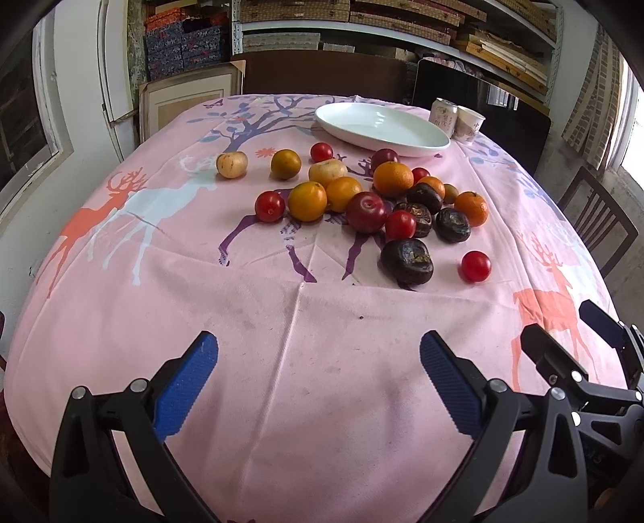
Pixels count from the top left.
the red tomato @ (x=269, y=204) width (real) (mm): 29
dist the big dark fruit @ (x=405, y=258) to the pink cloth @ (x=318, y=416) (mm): 133
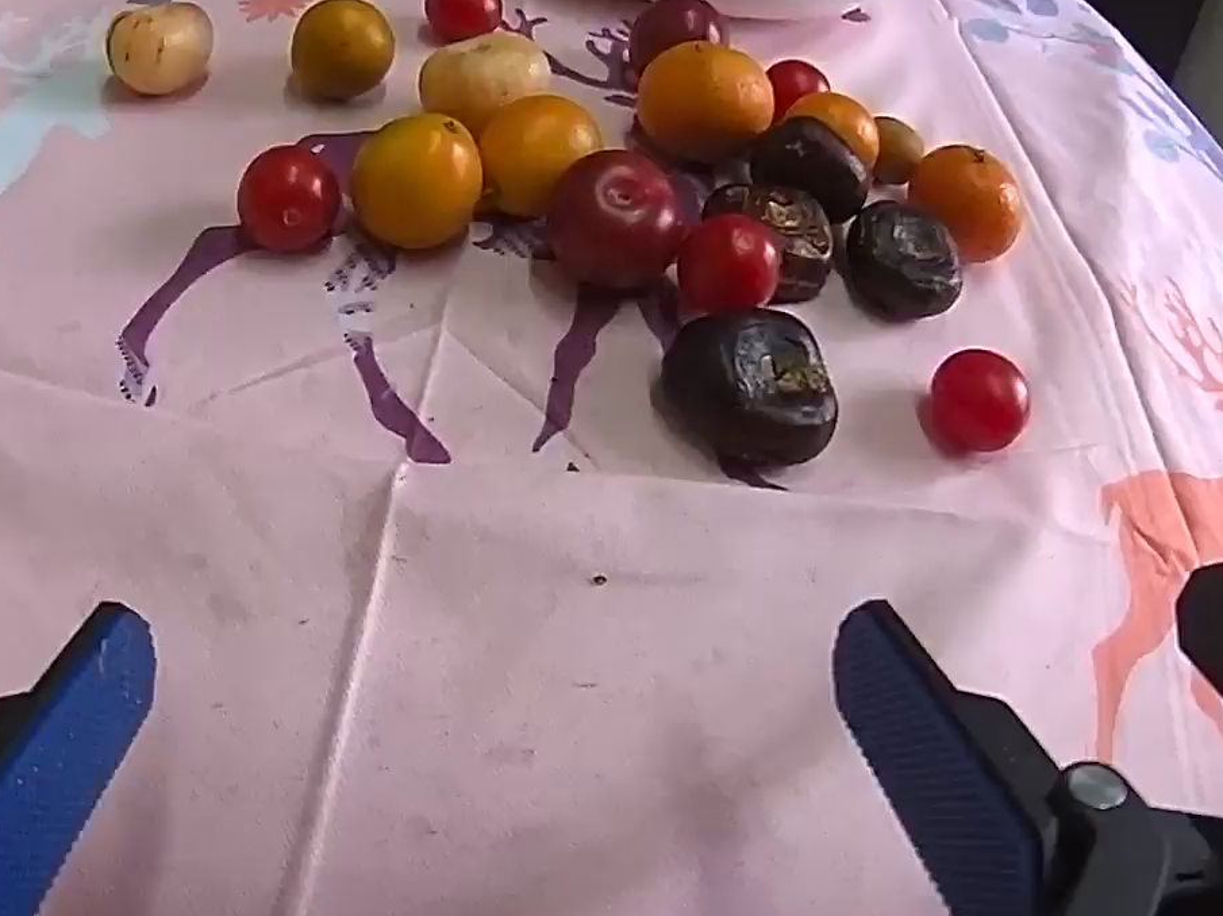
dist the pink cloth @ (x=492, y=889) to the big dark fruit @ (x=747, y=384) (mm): 127
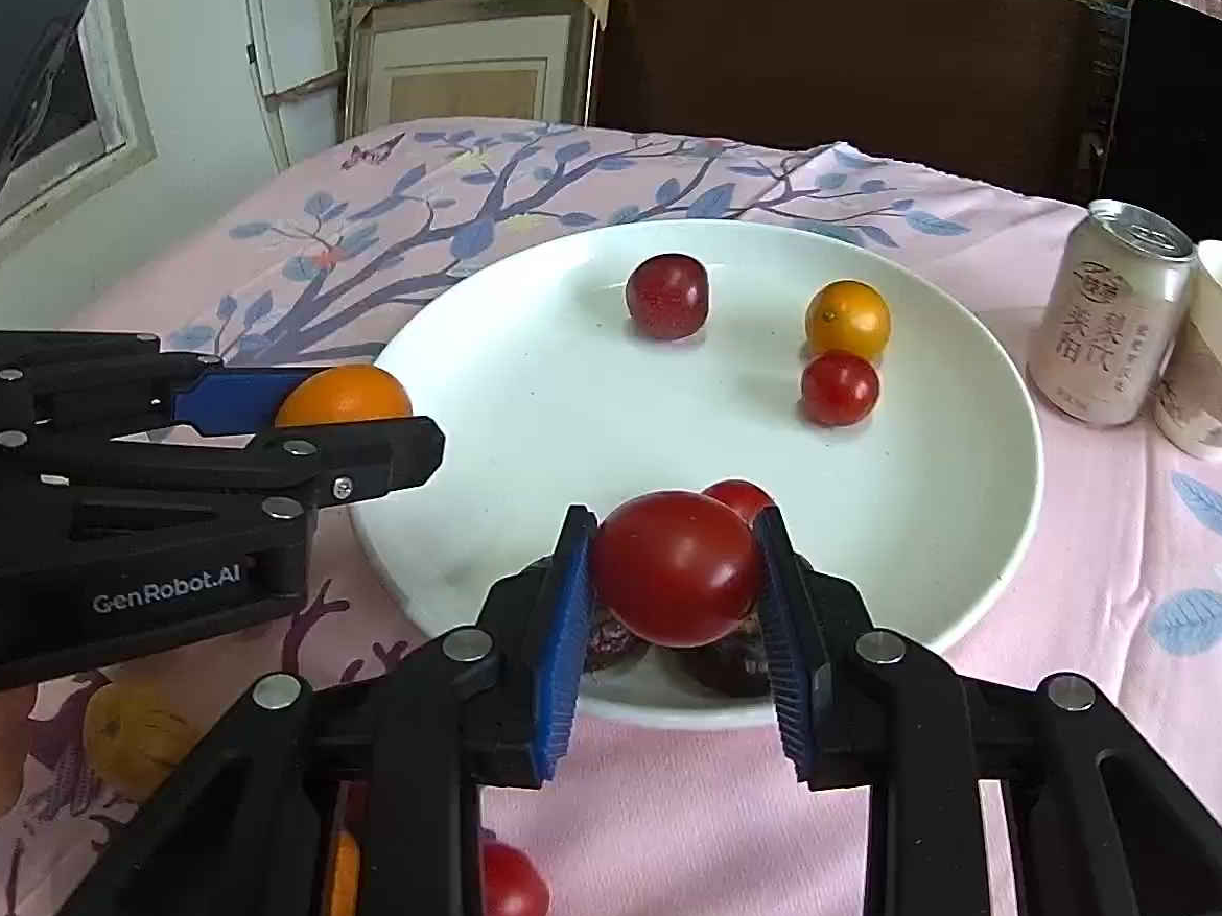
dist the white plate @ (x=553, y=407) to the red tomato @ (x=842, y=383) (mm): 117
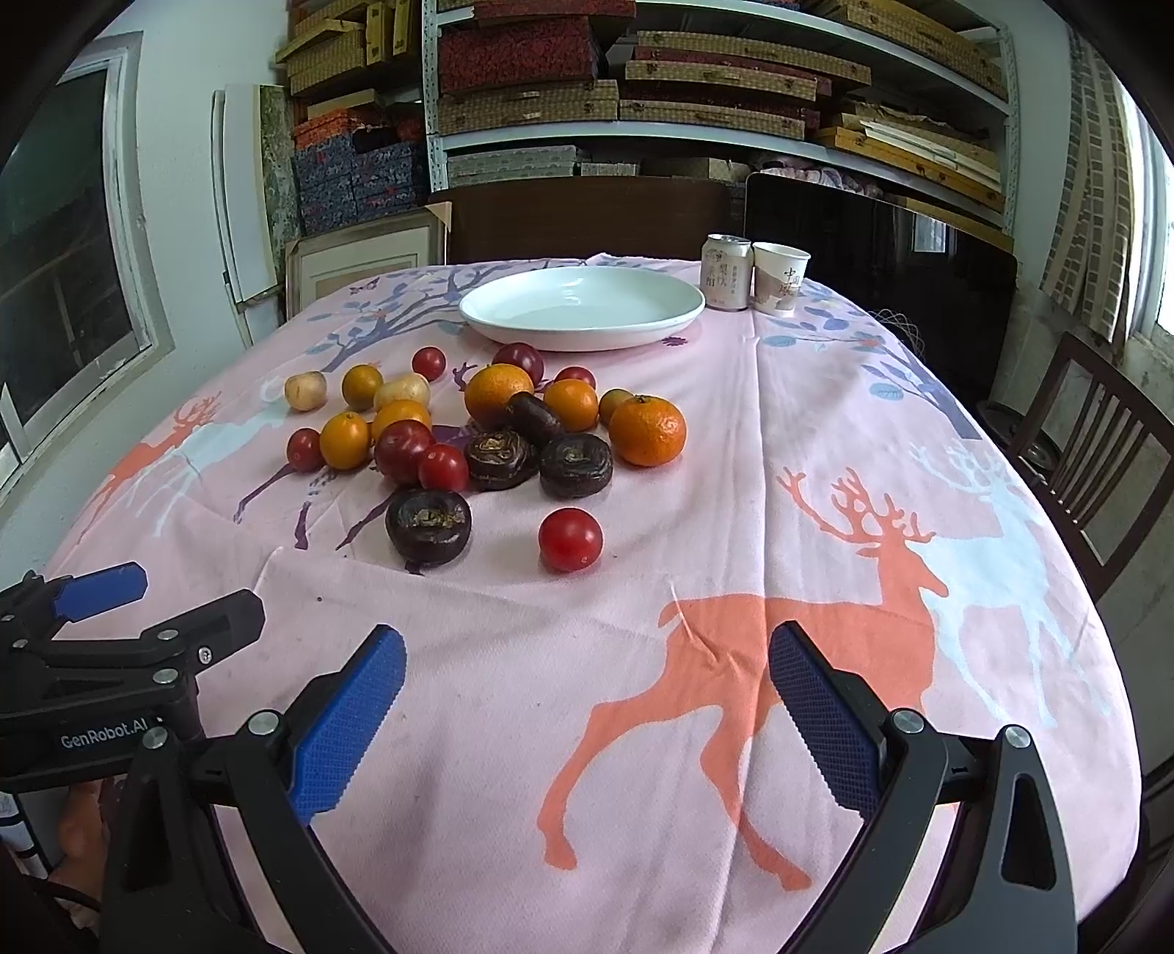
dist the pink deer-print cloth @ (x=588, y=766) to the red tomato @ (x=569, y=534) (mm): 100
